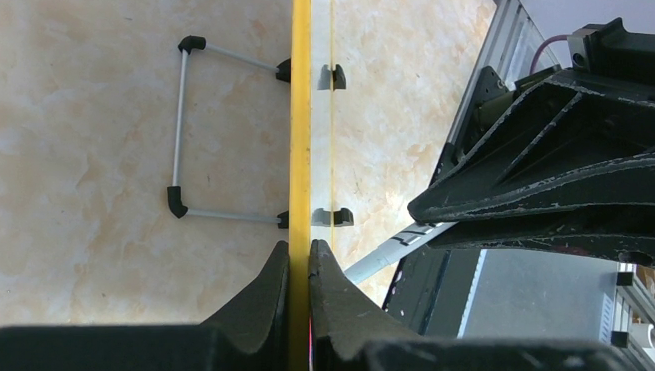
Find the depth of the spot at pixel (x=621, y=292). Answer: 84.0cm.
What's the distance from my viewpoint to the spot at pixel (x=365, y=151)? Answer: 48.9cm.
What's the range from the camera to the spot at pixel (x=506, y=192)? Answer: 17.1cm.
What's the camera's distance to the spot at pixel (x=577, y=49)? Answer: 17.8cm.
